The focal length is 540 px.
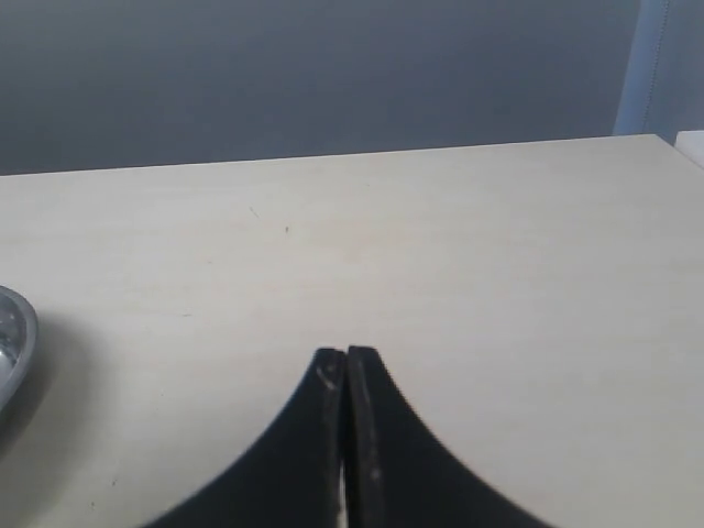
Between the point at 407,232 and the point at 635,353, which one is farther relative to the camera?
the point at 407,232

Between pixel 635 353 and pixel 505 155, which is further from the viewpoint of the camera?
pixel 505 155

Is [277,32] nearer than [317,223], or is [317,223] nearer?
[317,223]

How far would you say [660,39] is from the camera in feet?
2.58

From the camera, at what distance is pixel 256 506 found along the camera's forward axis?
0.204ft

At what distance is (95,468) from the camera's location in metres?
0.30

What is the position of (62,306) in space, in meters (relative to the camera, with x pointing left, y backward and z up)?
(0.221, -0.419, -0.049)

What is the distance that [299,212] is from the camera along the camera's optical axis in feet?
1.70

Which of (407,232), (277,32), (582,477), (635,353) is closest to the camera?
(582,477)

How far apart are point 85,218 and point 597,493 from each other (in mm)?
484

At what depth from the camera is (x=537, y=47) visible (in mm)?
826

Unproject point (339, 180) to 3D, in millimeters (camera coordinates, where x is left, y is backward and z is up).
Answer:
(12, -570, 64)

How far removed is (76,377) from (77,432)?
1.88 inches

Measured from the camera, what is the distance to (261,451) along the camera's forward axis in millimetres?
76

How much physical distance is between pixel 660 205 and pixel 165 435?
443mm

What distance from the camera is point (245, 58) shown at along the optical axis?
81.6cm

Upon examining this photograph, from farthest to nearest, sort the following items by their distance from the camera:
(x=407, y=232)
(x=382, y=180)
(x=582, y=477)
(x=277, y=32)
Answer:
(x=277, y=32), (x=382, y=180), (x=407, y=232), (x=582, y=477)

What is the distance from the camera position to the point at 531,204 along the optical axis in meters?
0.50

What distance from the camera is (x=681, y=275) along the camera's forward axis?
0.41 m

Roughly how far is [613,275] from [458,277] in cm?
11.4

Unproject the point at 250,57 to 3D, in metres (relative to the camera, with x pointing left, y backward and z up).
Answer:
(0.150, -0.815, 0.276)

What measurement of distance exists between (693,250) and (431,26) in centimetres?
51.6

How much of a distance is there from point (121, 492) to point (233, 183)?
35.2cm
